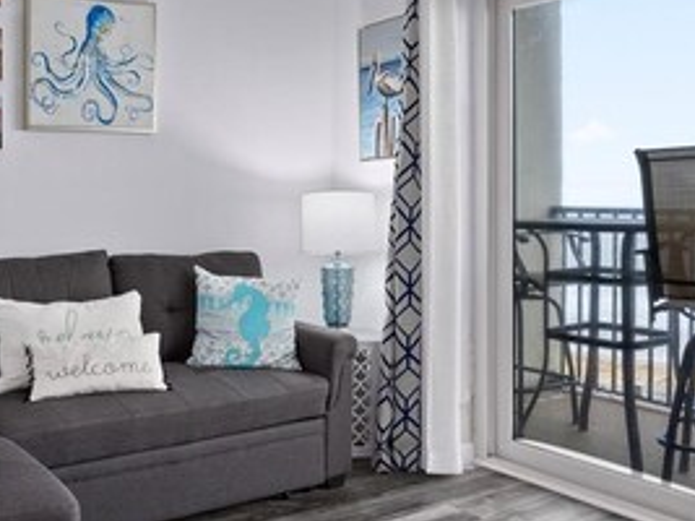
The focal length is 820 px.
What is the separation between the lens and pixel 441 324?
137 inches

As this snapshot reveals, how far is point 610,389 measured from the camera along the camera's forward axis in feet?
11.2

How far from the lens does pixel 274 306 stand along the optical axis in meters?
3.28

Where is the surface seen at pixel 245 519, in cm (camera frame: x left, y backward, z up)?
(37, -293, -92)

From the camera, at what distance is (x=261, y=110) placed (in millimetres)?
3996

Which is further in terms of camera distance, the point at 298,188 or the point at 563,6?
the point at 298,188

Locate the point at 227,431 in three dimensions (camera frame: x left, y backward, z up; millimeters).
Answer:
(431, -2895, -601)

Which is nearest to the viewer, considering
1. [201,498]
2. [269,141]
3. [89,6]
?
[201,498]

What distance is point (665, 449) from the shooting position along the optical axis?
3.21 m

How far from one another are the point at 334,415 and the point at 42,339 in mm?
1140

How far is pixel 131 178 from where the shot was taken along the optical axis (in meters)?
3.59

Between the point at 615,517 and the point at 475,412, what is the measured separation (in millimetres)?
777

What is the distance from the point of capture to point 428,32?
11.3 ft

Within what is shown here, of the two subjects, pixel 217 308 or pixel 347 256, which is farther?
pixel 347 256

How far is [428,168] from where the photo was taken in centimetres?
346

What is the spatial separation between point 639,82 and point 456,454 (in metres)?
1.65

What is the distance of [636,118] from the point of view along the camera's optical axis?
3.16 m

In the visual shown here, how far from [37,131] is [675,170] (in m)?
2.49

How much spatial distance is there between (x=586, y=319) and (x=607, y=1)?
1.26 meters

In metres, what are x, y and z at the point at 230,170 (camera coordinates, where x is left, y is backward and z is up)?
(0.57, -3.90, 0.44)

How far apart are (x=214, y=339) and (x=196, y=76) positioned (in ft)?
4.31

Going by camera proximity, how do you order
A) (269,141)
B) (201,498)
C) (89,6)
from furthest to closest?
(269,141), (89,6), (201,498)

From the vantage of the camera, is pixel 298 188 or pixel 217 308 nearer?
pixel 217 308
